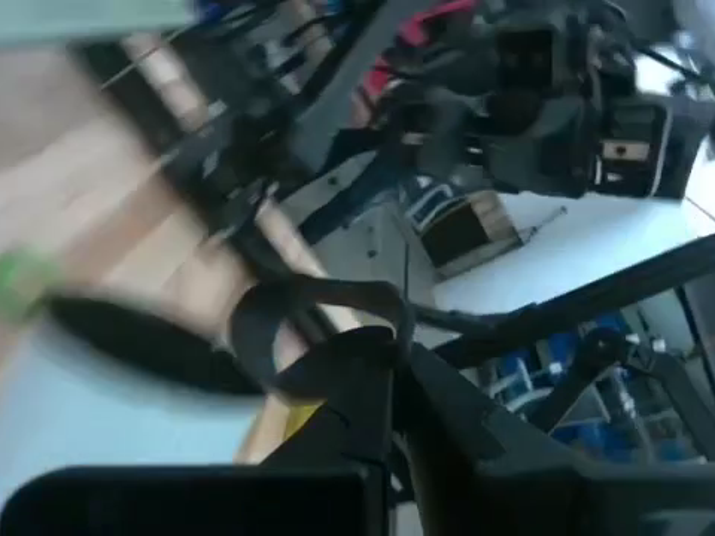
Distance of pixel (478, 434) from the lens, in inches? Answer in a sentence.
Seen from the camera, pixel (478, 434) lies at a depth of 2.5 in.
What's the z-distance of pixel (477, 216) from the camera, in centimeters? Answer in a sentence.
The distance between the lens and pixel (477, 216) is 483.7 cm.
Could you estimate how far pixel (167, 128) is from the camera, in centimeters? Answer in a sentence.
The camera sees pixel (167, 128) at a depth of 56.5 cm.
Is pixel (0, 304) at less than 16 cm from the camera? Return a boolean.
false
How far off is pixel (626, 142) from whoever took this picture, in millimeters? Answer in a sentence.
In camera coordinates, pixel (626, 142) has a depth of 297 mm.
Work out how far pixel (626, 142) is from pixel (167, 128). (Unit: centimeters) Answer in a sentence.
Between pixel (626, 142) and pixel (167, 128), the distance is 47.9 cm.
